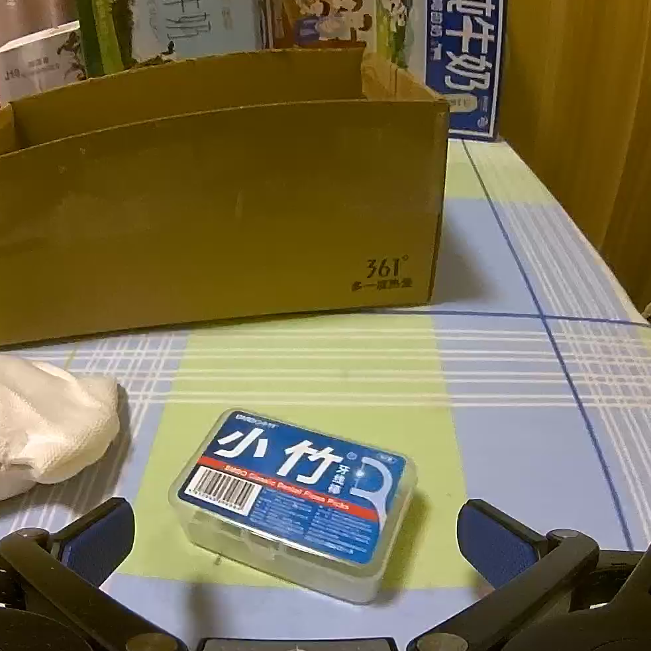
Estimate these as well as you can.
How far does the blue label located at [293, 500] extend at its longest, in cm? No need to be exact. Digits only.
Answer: 8
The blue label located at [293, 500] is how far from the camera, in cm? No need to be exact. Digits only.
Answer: 17
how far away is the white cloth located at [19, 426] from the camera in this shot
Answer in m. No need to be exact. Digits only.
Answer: 0.20
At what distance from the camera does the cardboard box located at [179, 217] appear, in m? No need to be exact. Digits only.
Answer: 0.25
